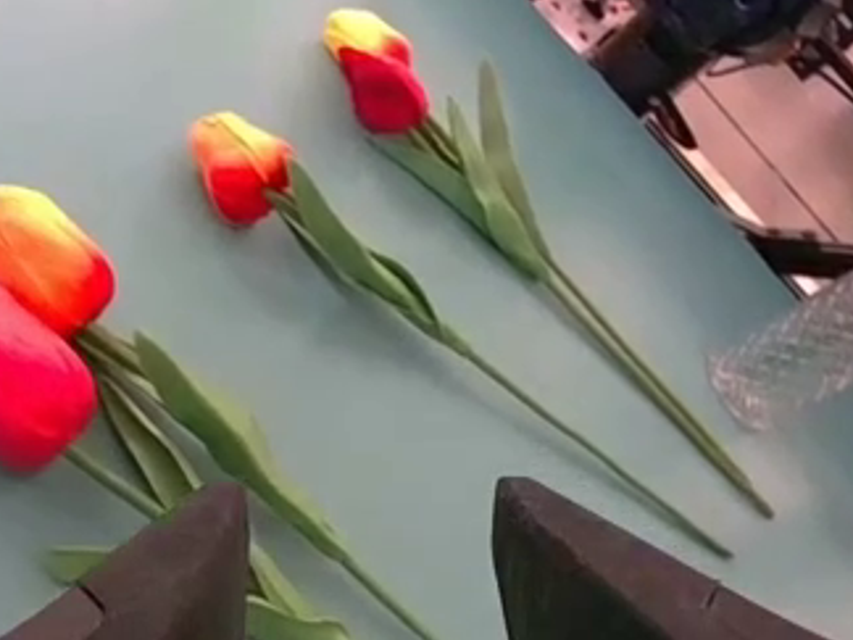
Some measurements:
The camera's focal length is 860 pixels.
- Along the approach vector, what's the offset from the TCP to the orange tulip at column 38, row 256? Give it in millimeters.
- 125 mm more.
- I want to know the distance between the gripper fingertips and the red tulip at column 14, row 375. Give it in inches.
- Distance is 5.1 in.
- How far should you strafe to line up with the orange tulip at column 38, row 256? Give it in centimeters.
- Just about 8.1 cm left.
